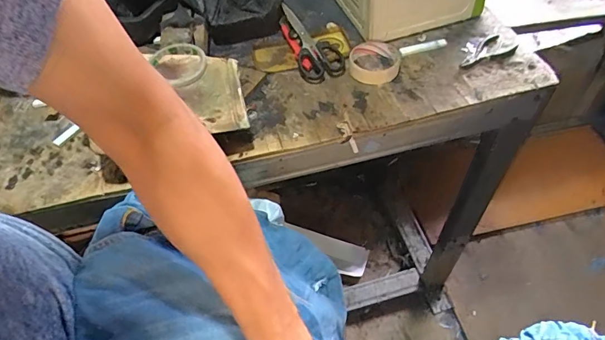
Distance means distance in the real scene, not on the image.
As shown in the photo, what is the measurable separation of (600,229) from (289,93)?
4.366ft

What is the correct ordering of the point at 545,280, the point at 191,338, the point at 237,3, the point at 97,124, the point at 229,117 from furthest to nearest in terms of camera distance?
the point at 545,280, the point at 237,3, the point at 229,117, the point at 191,338, the point at 97,124

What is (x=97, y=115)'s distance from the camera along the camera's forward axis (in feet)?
0.913

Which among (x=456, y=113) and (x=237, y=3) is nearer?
(x=456, y=113)

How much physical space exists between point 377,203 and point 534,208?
536 millimetres

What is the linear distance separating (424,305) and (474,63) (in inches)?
33.00

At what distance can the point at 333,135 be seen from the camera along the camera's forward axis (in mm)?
600

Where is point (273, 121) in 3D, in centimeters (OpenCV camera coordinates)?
(-4.3, -7.2, 61.8)

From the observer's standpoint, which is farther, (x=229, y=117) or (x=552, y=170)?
(x=552, y=170)

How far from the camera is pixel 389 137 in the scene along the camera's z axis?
0.632m

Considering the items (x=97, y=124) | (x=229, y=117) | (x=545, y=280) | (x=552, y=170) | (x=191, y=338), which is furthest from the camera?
(x=552, y=170)

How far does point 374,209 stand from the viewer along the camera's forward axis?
1476mm

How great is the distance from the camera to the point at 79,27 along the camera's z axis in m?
0.237

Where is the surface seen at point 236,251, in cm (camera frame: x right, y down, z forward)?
(-5.5, 6.7, 34.3)

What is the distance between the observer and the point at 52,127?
65.7 centimetres

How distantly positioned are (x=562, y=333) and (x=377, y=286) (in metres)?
0.886

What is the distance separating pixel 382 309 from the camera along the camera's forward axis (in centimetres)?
126.3

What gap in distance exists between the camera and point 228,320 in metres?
0.408

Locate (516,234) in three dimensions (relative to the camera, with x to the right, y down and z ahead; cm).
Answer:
(70.6, 21.5, 136.7)

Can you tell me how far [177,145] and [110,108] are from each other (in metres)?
0.054

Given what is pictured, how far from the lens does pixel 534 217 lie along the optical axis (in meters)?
1.407

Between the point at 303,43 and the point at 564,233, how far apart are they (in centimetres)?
120.0

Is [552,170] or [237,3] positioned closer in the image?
[237,3]
